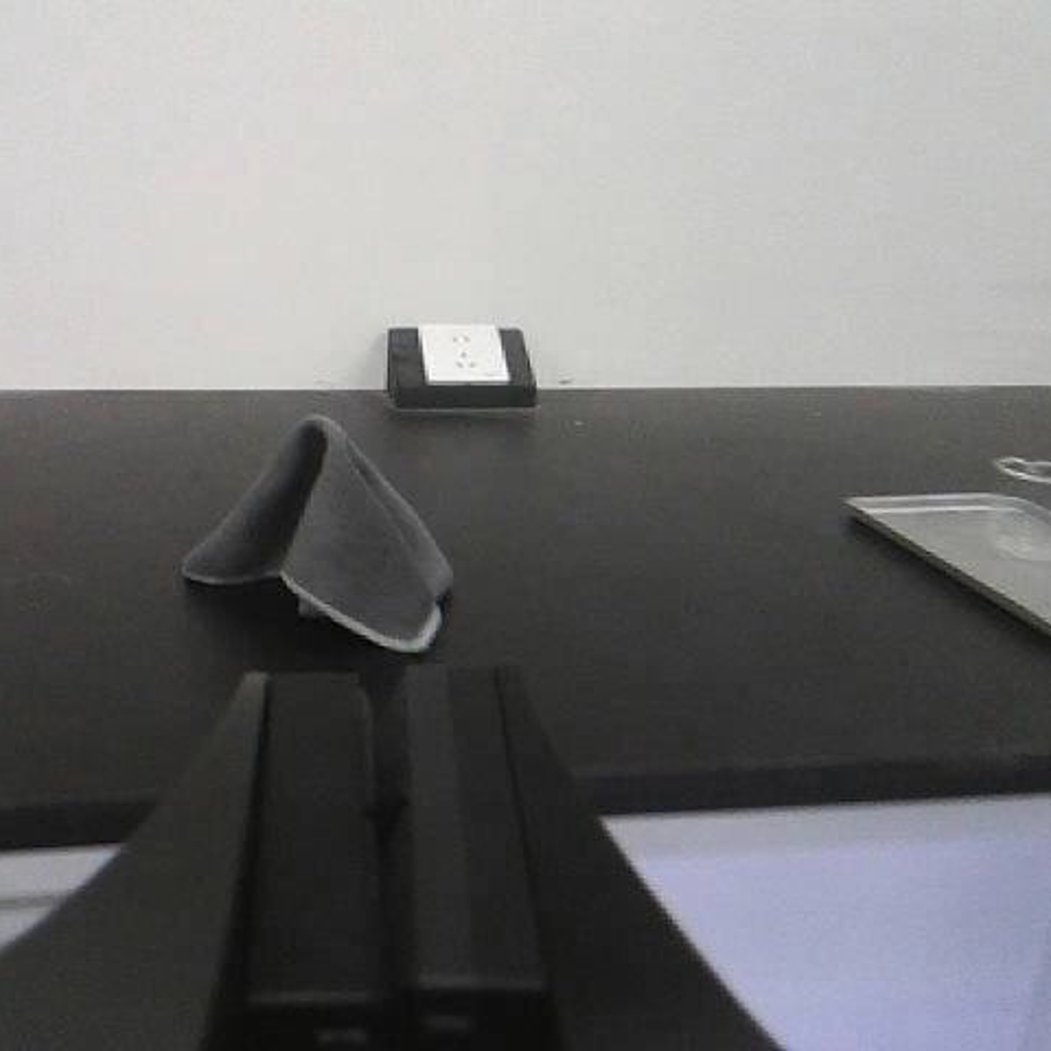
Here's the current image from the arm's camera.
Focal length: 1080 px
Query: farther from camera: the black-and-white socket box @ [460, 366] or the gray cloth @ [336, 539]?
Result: The black-and-white socket box.
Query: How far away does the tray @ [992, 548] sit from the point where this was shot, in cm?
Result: 73.6 centimeters.
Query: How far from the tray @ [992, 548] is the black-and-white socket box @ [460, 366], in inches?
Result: 20.4 inches.
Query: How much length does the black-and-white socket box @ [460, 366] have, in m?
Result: 0.147 meters.
